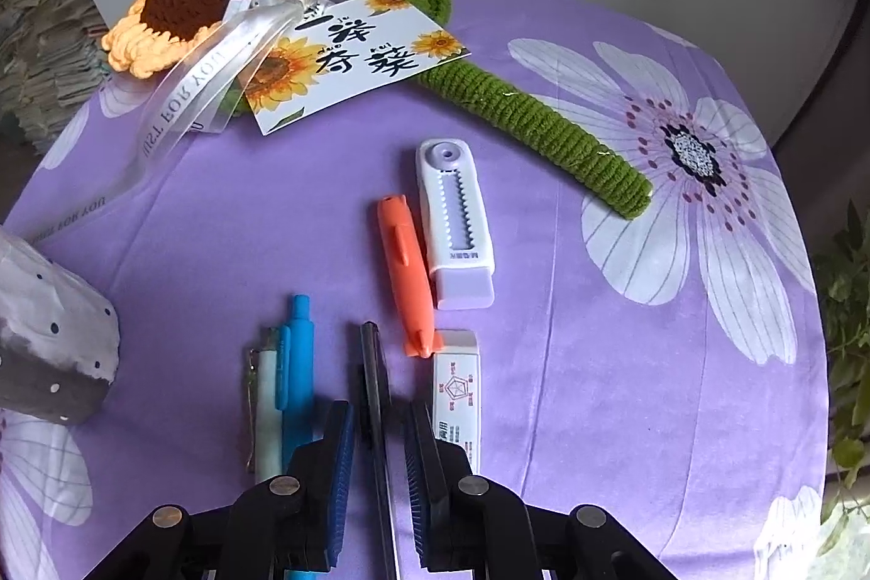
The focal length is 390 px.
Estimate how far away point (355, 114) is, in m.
0.18
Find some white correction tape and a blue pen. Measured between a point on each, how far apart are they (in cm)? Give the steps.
White correction tape: pixel (454, 225), depth ≈ 14.0 cm
Blue pen: pixel (293, 379), depth ≈ 12.5 cm
Offset across the image ≈ 7.8 cm
Depth offset = 14.0 − 12.5 = 1.5 cm
Total distance = √(offset across the image² + depth offset²) = √(7.8² + 1.5²) = 7.9 cm
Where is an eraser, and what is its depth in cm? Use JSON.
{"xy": [454, 391], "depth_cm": 12.0}
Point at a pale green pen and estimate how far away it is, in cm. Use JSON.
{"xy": [266, 410], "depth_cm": 12.2}
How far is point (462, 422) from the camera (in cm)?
11.5
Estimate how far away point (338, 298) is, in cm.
14.6
